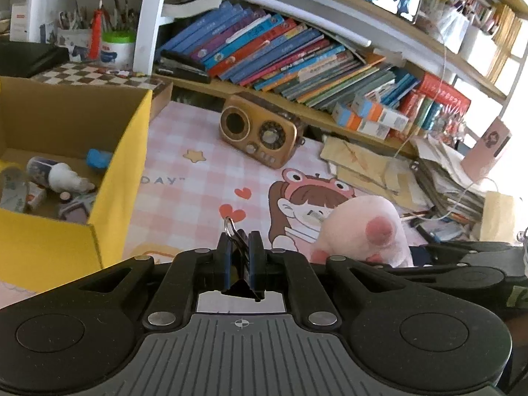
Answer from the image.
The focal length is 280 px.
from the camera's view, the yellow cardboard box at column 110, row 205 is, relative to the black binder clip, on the left.
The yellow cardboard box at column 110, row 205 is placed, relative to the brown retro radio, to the left in this shot.
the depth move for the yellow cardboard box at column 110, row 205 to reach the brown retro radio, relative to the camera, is farther
